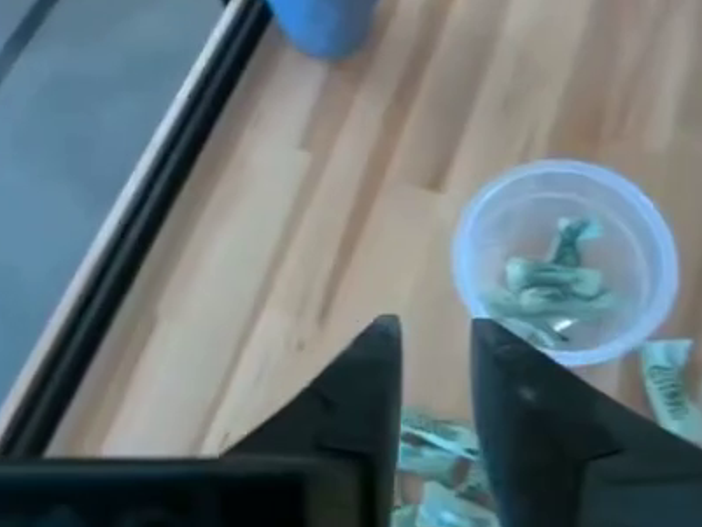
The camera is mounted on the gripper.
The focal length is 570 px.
If the goal is to get the pale green packet @ (664,352) nearer the photo's vertical midline, should I tap its left or right side?
Right

Which side of the image is free of the pale green packet @ (664,352), right or left?
Left

